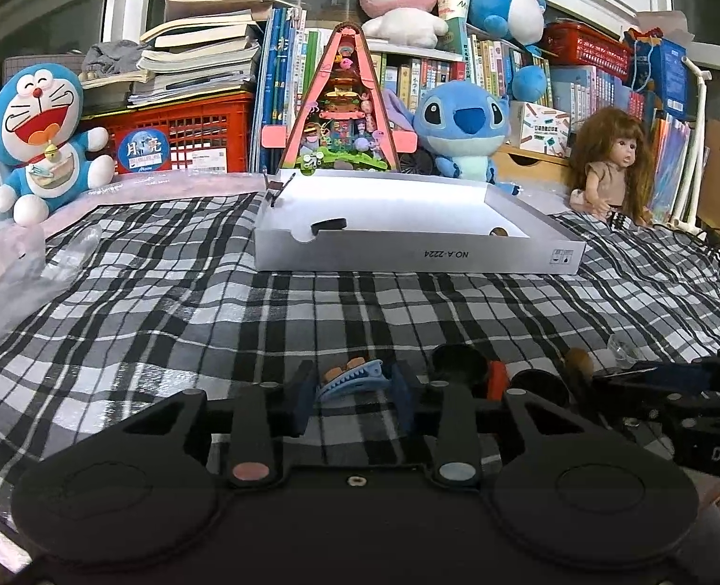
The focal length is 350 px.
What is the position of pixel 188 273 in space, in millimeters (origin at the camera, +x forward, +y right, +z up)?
(249, -132, 14)

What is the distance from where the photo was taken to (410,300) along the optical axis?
24.2 centimetres

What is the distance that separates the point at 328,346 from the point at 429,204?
11.60 inches

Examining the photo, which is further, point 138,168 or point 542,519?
point 138,168

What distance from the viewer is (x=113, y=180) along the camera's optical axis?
46.3 centimetres

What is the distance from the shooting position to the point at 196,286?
23.3 centimetres

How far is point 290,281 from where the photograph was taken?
0.245 meters

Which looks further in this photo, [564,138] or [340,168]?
[564,138]

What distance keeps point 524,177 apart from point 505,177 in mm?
46

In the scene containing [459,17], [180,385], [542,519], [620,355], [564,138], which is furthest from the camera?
[564,138]

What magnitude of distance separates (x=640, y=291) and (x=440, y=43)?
0.582 metres

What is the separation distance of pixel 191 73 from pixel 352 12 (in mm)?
476

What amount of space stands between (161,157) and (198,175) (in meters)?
0.092

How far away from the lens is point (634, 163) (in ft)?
1.595

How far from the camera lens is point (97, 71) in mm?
393

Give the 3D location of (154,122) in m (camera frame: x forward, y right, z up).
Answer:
(0.460, -0.338, 0.278)

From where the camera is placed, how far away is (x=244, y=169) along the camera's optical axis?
1.713ft

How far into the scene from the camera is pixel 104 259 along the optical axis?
0.825ft

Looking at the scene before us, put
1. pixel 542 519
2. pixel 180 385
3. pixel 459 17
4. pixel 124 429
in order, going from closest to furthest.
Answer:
pixel 542 519 → pixel 124 429 → pixel 180 385 → pixel 459 17

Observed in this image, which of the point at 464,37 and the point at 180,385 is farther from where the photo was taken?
the point at 464,37

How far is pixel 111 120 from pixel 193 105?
0.504 feet

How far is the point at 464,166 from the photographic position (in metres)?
0.489

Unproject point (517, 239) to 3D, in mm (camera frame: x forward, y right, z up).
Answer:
(272, 132, 43)
